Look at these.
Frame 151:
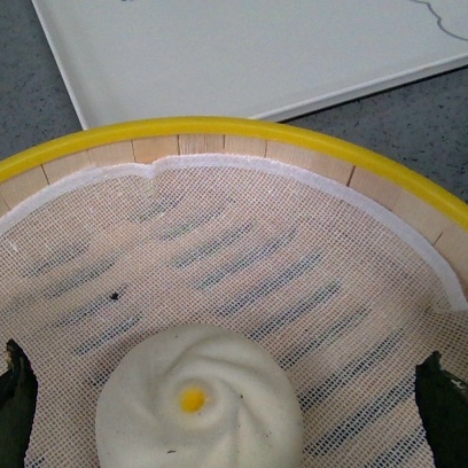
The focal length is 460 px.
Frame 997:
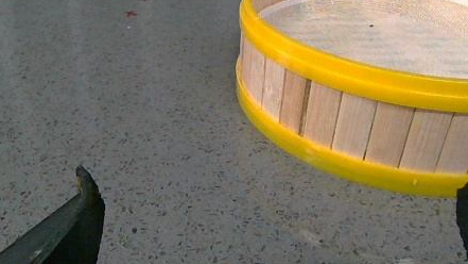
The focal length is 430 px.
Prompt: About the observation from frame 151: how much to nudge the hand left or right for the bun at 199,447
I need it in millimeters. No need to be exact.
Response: 4 millimeters to the left, approximately.

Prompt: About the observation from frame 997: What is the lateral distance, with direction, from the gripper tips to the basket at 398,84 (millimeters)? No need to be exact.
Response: For the basket at 398,84: 65 millimeters to the right.

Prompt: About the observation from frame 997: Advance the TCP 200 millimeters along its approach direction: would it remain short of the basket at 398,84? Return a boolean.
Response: False

